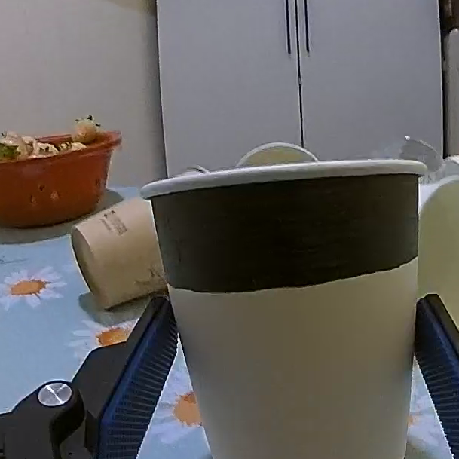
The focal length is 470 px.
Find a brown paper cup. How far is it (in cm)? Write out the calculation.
Position in the image: (117, 253)
Edge pixels: (105, 209), (134, 298)
Apparent span = sqrt((134 - 105)^2 + (298 - 209)^2) = 94 px
True span: about 5.1 cm
Depth = focal length * true span / apparent span = 470 * 5.1 / 94 = 25.5 cm
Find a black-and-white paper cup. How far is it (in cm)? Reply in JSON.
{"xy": [293, 263], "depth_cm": 8.9}
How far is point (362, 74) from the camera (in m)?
1.571
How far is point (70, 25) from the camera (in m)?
1.026
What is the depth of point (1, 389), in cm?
16.4
